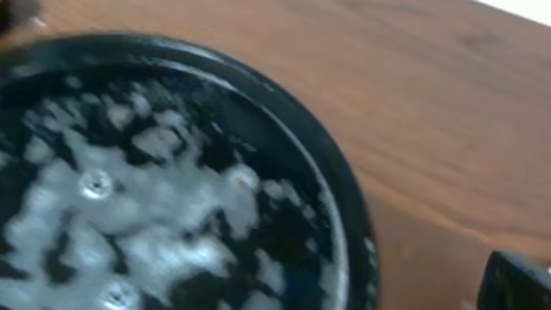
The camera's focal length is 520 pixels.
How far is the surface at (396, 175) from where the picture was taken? 42.5 centimetres
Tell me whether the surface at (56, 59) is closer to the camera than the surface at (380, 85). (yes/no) yes
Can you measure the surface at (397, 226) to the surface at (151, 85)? 22.6 centimetres
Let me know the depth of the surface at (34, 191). 34.6 centimetres
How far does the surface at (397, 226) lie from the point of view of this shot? 39.3 centimetres
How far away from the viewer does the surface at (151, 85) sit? 43.0 centimetres
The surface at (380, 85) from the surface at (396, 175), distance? 10.6 centimetres
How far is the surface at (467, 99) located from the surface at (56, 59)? 37.7 centimetres
